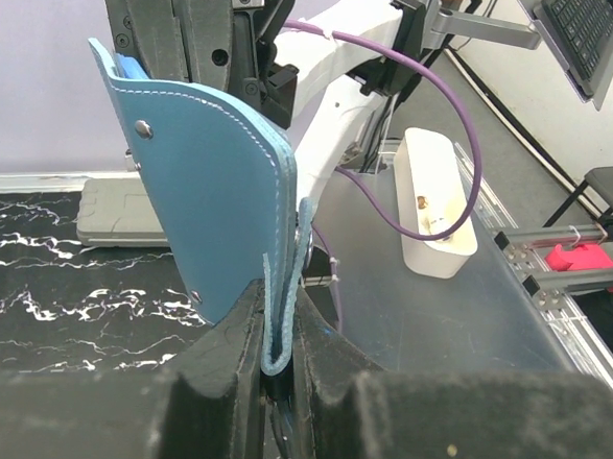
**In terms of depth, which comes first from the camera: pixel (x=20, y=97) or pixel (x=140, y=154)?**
Pixel (x=140, y=154) is the nearer one.

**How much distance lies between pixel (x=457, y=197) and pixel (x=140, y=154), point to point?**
Close to 774mm.

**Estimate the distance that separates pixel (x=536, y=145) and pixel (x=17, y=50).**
I get 2768mm.

